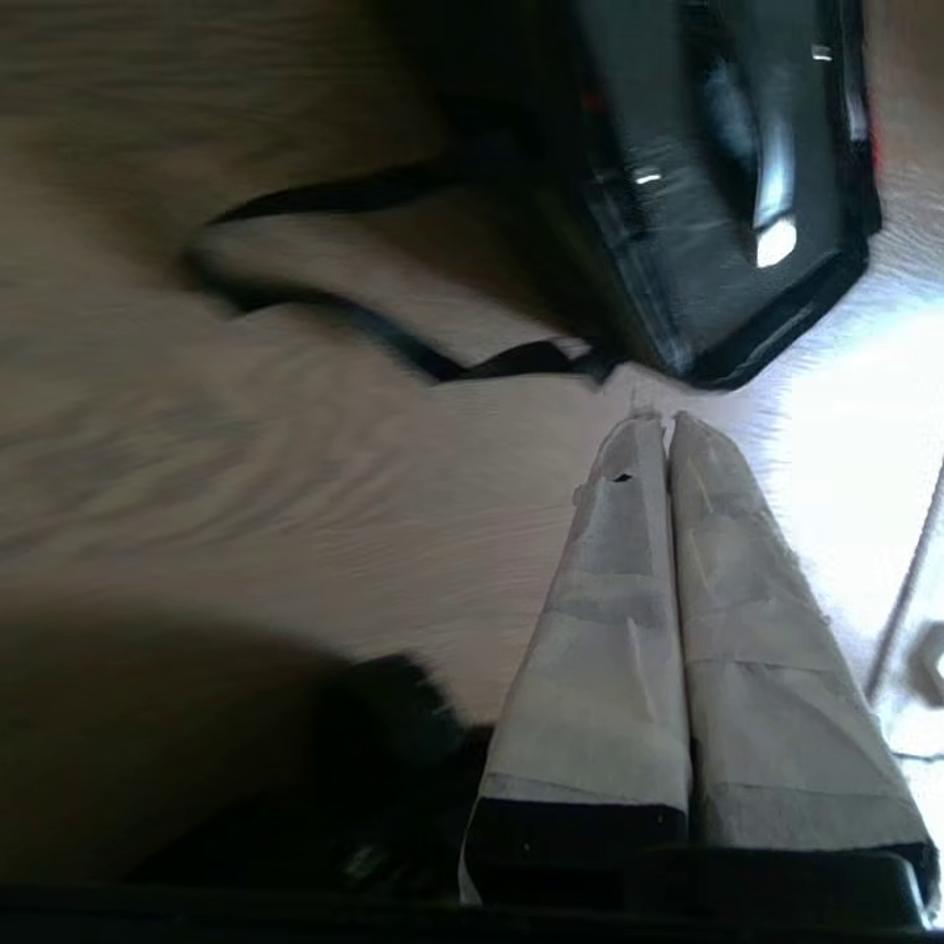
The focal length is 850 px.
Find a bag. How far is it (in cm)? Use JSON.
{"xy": [661, 116], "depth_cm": 46.5}
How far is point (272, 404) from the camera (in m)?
0.546
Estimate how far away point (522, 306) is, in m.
0.633
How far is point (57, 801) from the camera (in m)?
0.546
